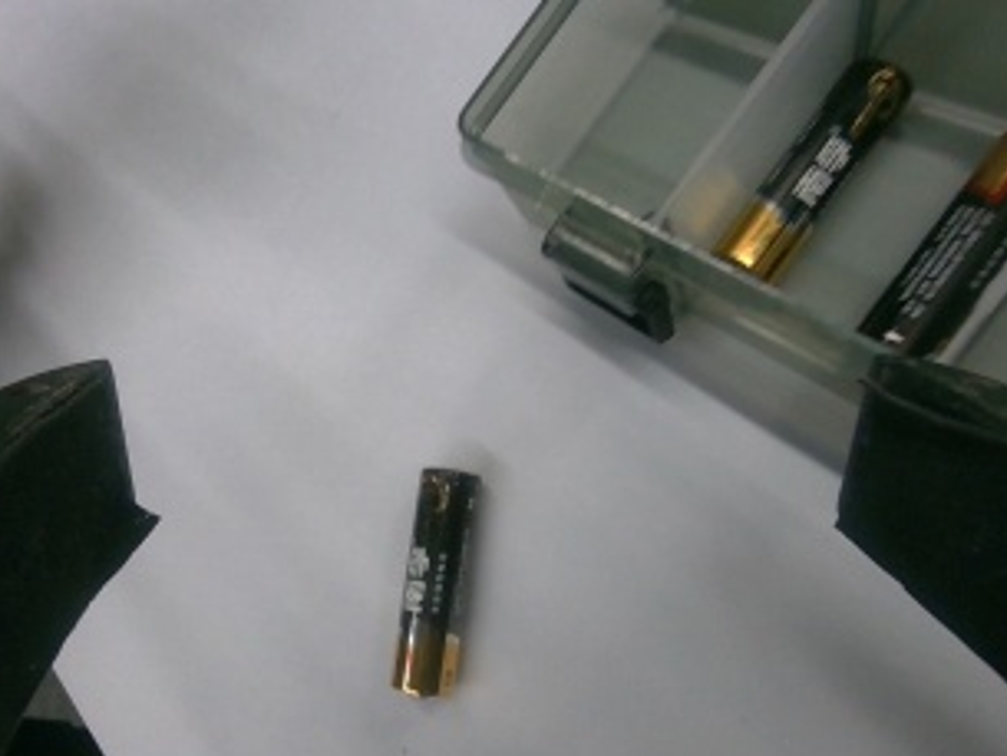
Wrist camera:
Do you know how wide the loose black-and-gold battery located at (x=434, y=579) is? Report lengths in inches.
0.5 inches
How long is the loose black-and-gold battery located at (x=434, y=579) in actual size?
[A] 1.1 inches
[B] 1.9 inches
[C] 0.6 inches
B
What's the camera's distance to the loose black-and-gold battery located at (x=434, y=579)?
[A] 6.2 inches
[B] 13.3 inches
A
